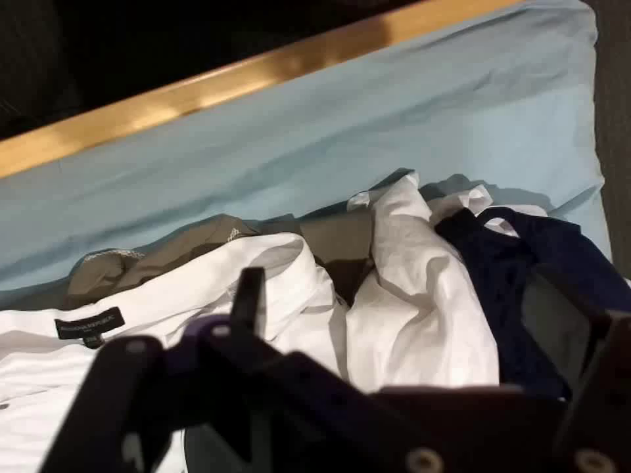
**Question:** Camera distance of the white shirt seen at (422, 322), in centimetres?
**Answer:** 43.1

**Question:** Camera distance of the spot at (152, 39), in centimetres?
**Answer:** 104.5

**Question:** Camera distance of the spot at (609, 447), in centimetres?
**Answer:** 7.2

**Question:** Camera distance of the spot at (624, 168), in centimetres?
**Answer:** 157.1

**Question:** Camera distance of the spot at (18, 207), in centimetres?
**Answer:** 40.2

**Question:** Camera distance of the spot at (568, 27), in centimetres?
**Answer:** 47.9

